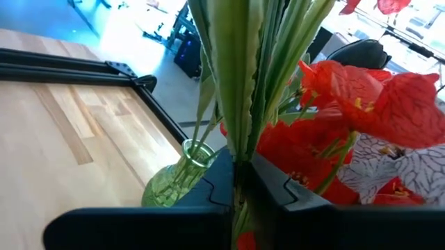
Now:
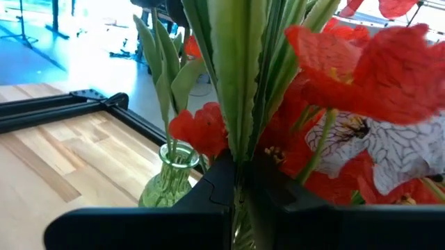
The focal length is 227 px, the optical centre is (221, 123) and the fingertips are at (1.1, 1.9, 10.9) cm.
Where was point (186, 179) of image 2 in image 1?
[199, 178]
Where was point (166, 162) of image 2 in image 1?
[187, 156]
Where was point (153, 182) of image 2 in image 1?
[166, 171]
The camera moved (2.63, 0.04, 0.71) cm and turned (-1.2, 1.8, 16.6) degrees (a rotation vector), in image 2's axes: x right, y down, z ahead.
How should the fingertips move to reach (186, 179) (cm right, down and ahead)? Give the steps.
Match in image 1: (199, 178)
Lens distortion: small
Without the rotation = (199, 178) rotated by (1.2, -1.8, -16.6) degrees = (208, 178)
Parallax in x = 208 - 186 = 22 px
Pixels from centre = 208 - 221 = -13 px
Depth = (focal length * move right - pixels from centre * move ahead) / parallax = (227 * 2.63 - (-13) * 0.71) / 22 = (597.01 - (-9.23)) / 22 = 606.24 / 22 = 27.6 cm
Right of the camera = (x - centre x) * depth / focal length = (186 - 221) * 27.6 / 227 = -4.3 cm
Down from the camera = (y - centre y) * depth / focal length = (179 - 123) * 27.6 / 227 = 6.8 cm
From the fingertips = (right, down, depth) - fingertips = (-4.3, 6.8, 27.6) - (1.1, 1.9, 10.9) = (-5.4, 4.9, 16.7) cm
Between the fingers? no
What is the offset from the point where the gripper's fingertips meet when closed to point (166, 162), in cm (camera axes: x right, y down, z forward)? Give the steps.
Match in image 1: (187, 156)
Lens distortion: small
Without the rotation = (187, 156) rotated by (1.2, -1.8, -16.6) degrees = (190, 161)
Parallax in x = 190 - 166 = 24 px
Pixels from centre = 190 - 221 = -31 px
Depth = (focal length * move right - pixels from centre * move ahead) / parallax = (227 * 2.63 - (-31) * 0.71) / 24 = (597.01 - (-22.01)) / 24 = 619.02 / 24 = 25.8 cm
Right of the camera = (x - centre x) * depth / focal length = (166 - 221) * 25.8 / 227 = -6.3 cm
Down from the camera = (y - centre y) * depth / focal length = (162 - 123) * 25.8 / 227 = 4.4 cm
From the fingertips = (right, down, depth) - fingertips = (-6.3, 4.4, 25.8) - (1.1, 1.9, 10.9) = (-7.4, 2.5, 14.9) cm
Between the fingers? no
